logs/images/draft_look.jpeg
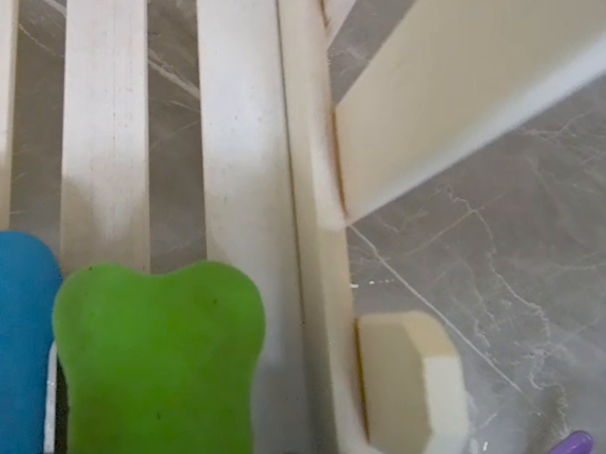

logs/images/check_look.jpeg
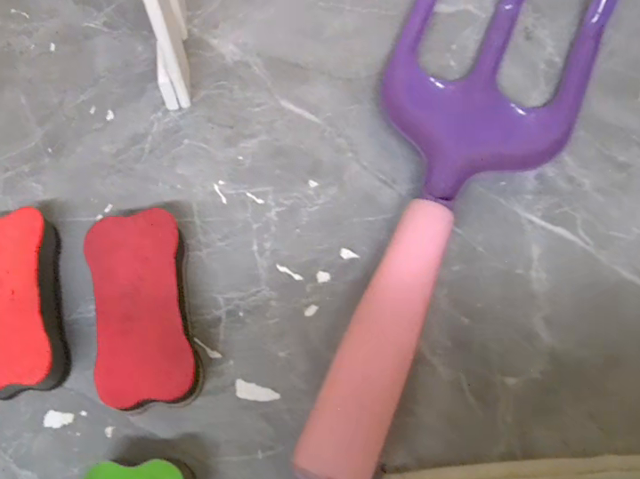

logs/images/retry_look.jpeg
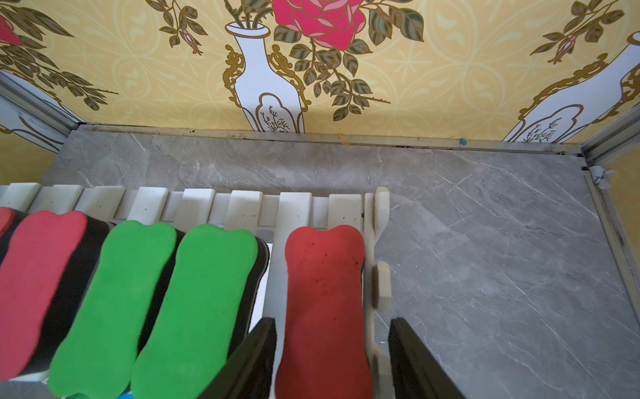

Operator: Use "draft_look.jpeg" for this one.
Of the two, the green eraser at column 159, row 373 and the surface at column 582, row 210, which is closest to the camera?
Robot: The green eraser at column 159, row 373 is in front.
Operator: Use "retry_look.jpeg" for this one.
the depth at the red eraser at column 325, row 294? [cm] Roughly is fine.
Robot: Roughly 10 cm from the viewpoint.
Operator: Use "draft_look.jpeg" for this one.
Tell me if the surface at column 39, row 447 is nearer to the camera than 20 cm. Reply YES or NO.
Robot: YES
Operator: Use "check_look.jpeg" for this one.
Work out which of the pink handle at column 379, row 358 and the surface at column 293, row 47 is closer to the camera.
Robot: The pink handle at column 379, row 358 is closer to the camera.
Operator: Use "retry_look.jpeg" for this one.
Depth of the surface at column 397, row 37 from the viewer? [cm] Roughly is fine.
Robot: 33 cm, roughly.
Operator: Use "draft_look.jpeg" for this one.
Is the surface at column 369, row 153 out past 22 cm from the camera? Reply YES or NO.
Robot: NO
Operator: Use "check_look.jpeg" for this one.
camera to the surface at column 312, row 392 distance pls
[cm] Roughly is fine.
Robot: Close to 23 cm.
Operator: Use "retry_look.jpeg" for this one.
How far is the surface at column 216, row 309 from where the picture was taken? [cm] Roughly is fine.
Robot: I'd estimate 10 cm.
